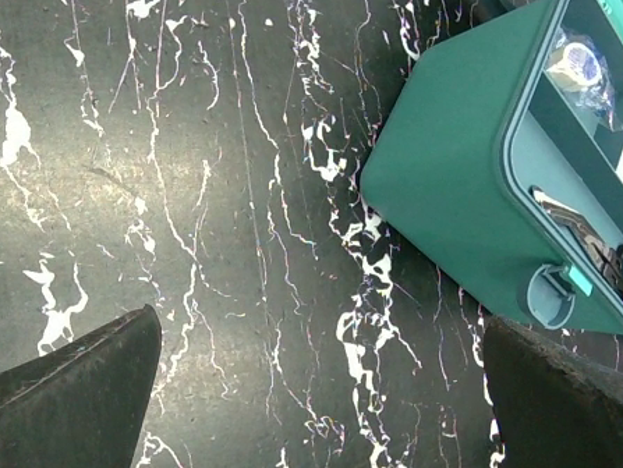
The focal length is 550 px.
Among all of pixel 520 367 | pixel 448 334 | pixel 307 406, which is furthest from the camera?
pixel 448 334

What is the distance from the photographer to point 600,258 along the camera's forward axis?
0.370 m

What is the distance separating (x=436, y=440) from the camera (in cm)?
42.9

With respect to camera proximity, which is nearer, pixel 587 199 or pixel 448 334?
pixel 587 199

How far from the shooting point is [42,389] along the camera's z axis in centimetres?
9.1

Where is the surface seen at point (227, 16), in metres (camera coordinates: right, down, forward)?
(-0.051, -0.133, 0.338)

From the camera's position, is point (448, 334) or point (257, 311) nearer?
point (257, 311)

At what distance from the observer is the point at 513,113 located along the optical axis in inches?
11.38

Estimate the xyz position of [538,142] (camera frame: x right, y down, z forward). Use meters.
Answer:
(0.143, -0.057, 0.342)

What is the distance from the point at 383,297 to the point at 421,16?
0.737ft

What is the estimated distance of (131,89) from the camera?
11.90 inches

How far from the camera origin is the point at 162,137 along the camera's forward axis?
0.311 meters

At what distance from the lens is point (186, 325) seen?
314mm

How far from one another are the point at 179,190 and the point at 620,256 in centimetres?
31.5

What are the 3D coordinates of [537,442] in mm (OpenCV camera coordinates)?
(46, 42, 107)

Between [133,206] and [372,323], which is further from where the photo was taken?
[372,323]

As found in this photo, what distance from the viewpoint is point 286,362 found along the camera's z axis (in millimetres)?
351

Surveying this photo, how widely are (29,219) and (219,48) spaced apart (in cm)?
14.8

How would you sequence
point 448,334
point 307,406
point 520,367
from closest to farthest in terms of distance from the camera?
point 520,367 → point 307,406 → point 448,334

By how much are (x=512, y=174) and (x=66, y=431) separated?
251 mm

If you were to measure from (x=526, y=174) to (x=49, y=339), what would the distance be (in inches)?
11.18

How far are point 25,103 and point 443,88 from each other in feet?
0.807

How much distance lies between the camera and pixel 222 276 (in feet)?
1.079
